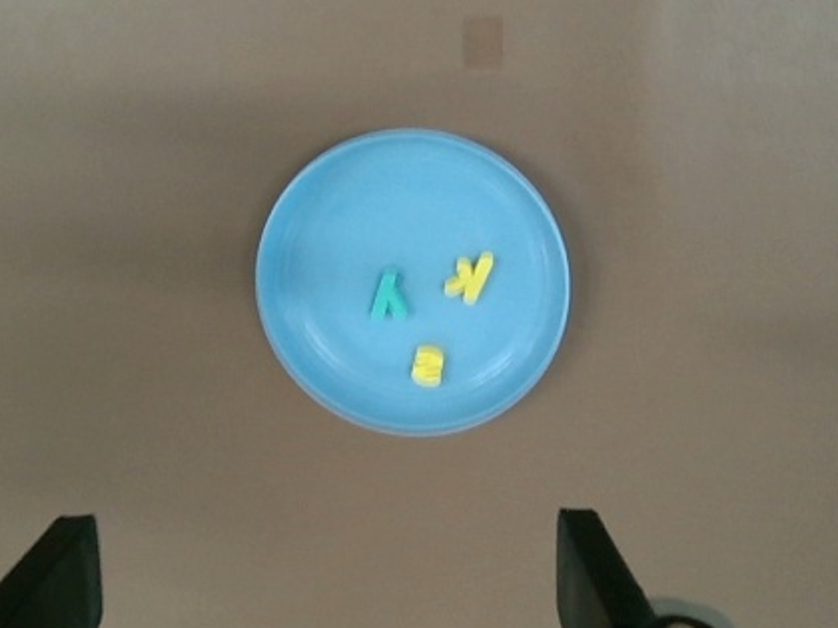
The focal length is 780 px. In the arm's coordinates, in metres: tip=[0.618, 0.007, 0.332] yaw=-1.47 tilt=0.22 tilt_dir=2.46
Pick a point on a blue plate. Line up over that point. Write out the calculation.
Blue plate: at (400, 204)
Spot straight below the gripper: (449, 202)
Gap right in the image ≈ -0.032 m
Gap up in the image ≈ -0.002 m
Image right, in the arm's axes = (cos(yaw), sin(yaw)) = (cos(-1.47), sin(-1.47)) = (0.101, -0.995)
Image up, in the arm's axes = (-sin(yaw), cos(yaw)) = (0.995, 0.101)
Move = gap right × image right + gap up × image up = -0.032 × (0.101, -0.995) + (-0.002) × (0.995, 0.101) = (-0.005, 0.032) m
Target = tip + move = (0.618, 0.007) + (-0.005, 0.032) = (0.613, 0.039) m
Length of the move = √((-0.005)² + 0.032²) = 0.032 m
Already lined up (within 0.02 m)? 0.032 ≥ 0.02, so no
